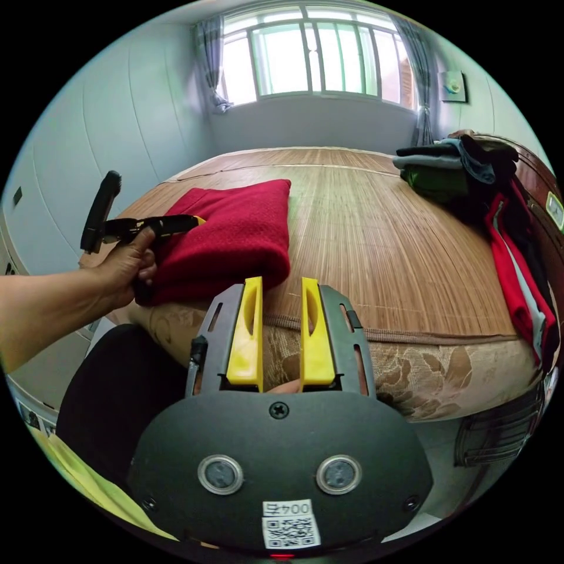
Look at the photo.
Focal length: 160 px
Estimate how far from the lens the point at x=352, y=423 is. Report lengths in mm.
40 millimetres
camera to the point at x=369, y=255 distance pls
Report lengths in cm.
29.3 centimetres
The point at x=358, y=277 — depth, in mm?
263 millimetres
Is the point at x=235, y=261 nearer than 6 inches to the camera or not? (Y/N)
N
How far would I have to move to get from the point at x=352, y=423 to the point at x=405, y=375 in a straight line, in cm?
20.0 centimetres
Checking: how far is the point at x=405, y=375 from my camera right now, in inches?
6.4 inches
